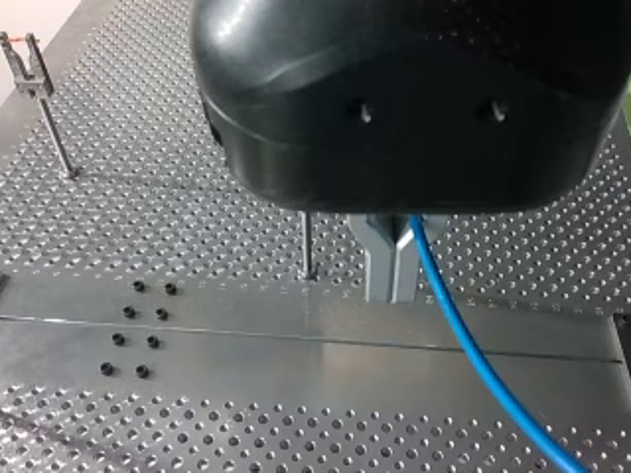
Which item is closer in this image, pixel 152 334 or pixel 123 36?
pixel 152 334

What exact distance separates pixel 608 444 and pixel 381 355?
195 millimetres

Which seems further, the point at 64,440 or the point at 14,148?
the point at 14,148

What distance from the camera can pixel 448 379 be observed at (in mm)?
511

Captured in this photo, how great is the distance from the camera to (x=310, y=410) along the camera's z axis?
0.49 metres

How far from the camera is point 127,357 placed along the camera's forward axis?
0.53 metres

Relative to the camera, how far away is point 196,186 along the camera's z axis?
679 mm

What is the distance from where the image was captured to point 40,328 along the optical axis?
551 mm

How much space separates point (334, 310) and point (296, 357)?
0.06 m

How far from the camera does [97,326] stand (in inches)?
21.76

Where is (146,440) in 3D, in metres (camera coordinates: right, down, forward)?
(-0.133, 0.161, 0.478)

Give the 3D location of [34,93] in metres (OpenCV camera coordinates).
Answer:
(-0.276, -0.141, 0.610)

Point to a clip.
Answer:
(24,60)

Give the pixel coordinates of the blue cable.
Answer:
[474, 345]

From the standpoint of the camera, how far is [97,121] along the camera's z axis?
760mm

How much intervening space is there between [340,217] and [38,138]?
1.241 ft

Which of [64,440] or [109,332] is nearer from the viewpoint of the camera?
[64,440]

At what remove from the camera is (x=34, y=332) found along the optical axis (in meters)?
0.55

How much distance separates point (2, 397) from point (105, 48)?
0.55m
